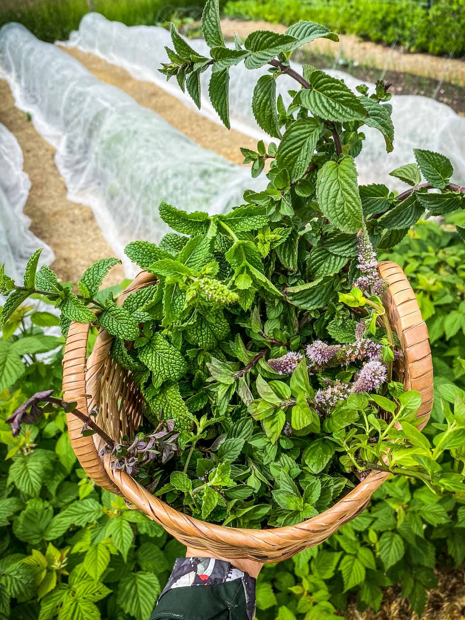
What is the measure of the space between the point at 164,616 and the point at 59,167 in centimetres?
332

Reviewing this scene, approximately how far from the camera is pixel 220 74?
0.53 m

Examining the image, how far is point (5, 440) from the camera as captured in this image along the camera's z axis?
2.96ft

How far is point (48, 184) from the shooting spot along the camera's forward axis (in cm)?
326

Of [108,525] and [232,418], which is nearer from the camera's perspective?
[232,418]

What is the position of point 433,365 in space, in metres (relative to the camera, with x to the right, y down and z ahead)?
(0.43, 0.12, 0.98)

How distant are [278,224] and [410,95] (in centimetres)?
267

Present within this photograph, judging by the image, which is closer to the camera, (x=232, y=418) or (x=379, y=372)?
(x=379, y=372)

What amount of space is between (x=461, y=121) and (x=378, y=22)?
2580 millimetres

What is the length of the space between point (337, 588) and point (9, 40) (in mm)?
5921

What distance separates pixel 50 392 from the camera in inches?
21.1

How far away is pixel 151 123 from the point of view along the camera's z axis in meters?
2.68

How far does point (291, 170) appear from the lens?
0.59 meters

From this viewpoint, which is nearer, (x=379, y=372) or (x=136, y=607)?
(x=379, y=372)

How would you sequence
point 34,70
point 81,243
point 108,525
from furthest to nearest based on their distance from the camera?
point 34,70
point 81,243
point 108,525

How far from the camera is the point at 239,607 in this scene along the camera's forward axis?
60cm

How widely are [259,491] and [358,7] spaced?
5048mm

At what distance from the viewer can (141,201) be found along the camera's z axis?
235 cm

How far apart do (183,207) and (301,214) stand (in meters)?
1.41

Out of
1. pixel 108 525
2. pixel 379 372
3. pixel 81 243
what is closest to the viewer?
pixel 379 372

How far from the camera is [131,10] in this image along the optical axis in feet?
18.5

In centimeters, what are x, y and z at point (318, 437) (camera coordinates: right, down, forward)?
(12, 18, 65)

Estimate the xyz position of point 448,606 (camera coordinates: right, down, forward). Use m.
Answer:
(0.50, 0.69, 1.08)
